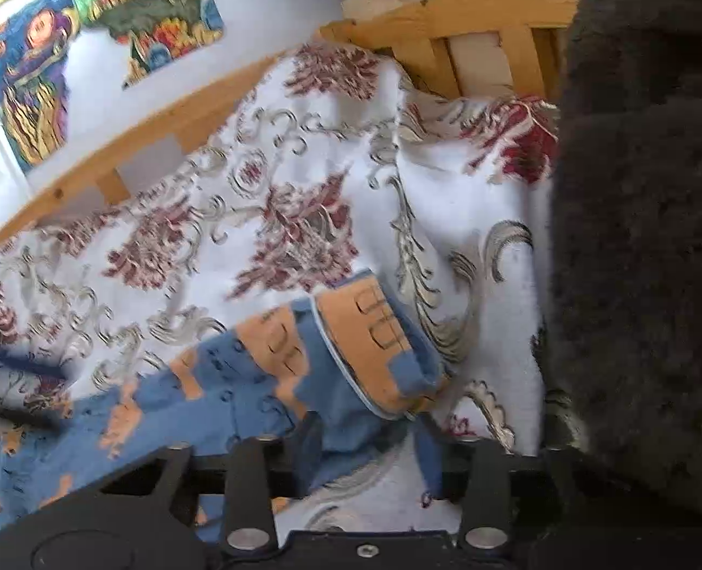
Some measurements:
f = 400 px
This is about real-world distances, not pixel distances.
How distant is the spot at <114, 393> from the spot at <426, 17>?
53 cm
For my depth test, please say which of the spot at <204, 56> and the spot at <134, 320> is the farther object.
The spot at <204, 56>
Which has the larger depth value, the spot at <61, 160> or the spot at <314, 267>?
The spot at <61, 160>
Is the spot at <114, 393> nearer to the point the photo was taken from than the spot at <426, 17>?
Yep
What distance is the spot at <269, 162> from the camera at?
47 cm
